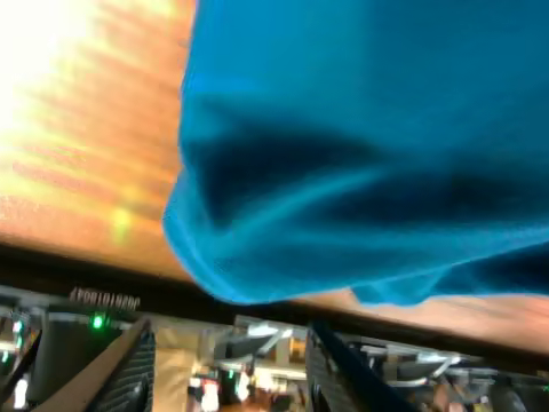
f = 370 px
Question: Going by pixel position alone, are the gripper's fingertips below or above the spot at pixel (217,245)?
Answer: Below.

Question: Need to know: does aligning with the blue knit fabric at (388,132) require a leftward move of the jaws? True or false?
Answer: False.

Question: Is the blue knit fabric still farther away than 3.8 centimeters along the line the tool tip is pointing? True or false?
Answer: False.

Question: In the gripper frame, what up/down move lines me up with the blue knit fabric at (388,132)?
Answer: 4.7 centimeters up.

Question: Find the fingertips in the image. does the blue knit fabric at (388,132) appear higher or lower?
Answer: Higher.

